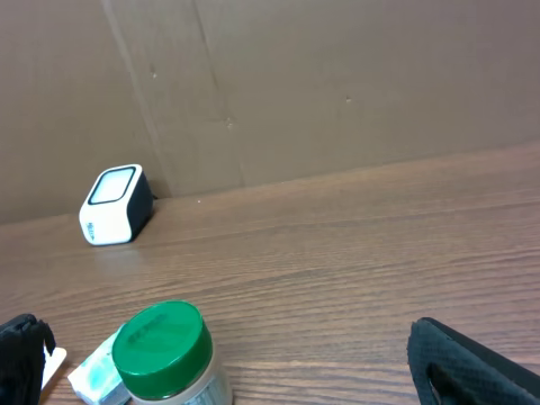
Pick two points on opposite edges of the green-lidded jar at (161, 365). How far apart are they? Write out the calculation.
Actual span ≈ 6.2 cm
Opposite edges: (123, 380), (214, 345)
Span in the image = √((214 − 123)² + (380 − 345)²) = 97 px
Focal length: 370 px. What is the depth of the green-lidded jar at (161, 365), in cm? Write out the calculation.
Distance from the camera = focal length × actual span ÷ span in the image = 370 × 6.2 ÷ 97 = 23.6 cm
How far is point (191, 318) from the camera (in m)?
0.258
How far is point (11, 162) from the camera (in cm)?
76.5
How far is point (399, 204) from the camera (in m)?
0.478
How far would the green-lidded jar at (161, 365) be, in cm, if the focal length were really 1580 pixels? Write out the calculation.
Distance from the camera = focal length × actual span ÷ span in the image = 1580 × 6.2 ÷ 97 = 101.0 cm
